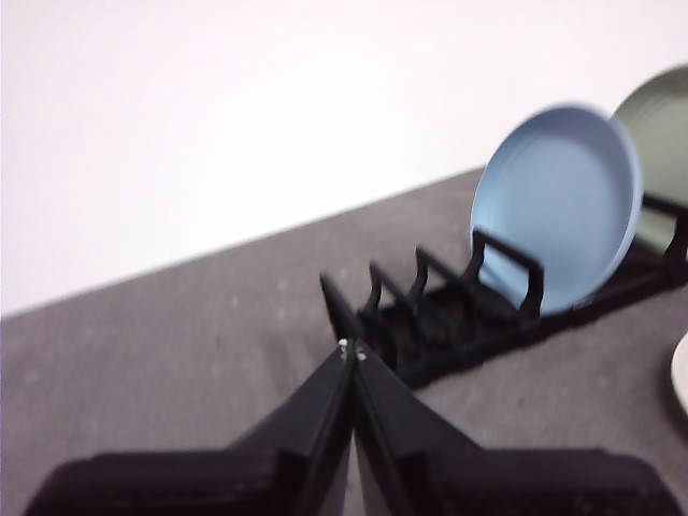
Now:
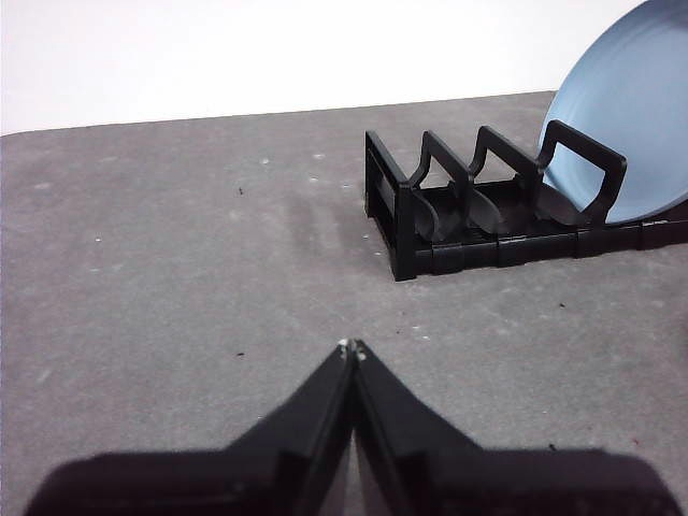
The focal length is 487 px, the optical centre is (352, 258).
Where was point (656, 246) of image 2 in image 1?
[591, 319]
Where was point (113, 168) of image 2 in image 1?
[94, 340]
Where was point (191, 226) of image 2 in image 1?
[179, 391]
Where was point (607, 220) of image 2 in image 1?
[542, 312]
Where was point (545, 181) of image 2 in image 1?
[483, 280]
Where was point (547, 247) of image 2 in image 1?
[498, 346]
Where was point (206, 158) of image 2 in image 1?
[180, 310]
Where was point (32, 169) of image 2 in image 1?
[18, 358]
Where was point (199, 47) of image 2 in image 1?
[155, 205]
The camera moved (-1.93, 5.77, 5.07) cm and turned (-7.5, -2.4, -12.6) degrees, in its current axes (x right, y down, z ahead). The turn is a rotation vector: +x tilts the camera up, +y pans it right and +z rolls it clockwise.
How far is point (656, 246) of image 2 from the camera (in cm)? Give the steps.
Same point in image 1: (591, 319)
Lens distortion: small
Without the rotation = (591, 319) rotated by (7.5, 2.4, 12.6) degrees = (601, 309)
Disparity in y = 309 - 246 = 63 px
Pixels from centre = 309 - 258 = 51 px
Depth = (focal length × move down - pixels from centre × move ahead) / disparity = (487 × 5.77 - 51 × 5.07) / 63 = (2809.99 - 258.57) / 63 = 2551.42 / 63 = 40.5 cm
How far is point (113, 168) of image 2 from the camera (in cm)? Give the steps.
Same point in image 1: (94, 340)
Lens distortion: small
Without the rotation = (94, 340) rotated by (7.5, 2.4, 12.6) degrees = (116, 221)
Disparity in y = 221 - 168 = 53 px
Pixels from centre = 221 - 258 = -37 px
Depth = (focal length × move down - pixels from centre × move ahead) / disparity = (487 × 5.77 - (-37) × 5.07) / 53 = (2809.99 - (-187.59)) / 53 = 2997.58 / 53 = 56.6 cm
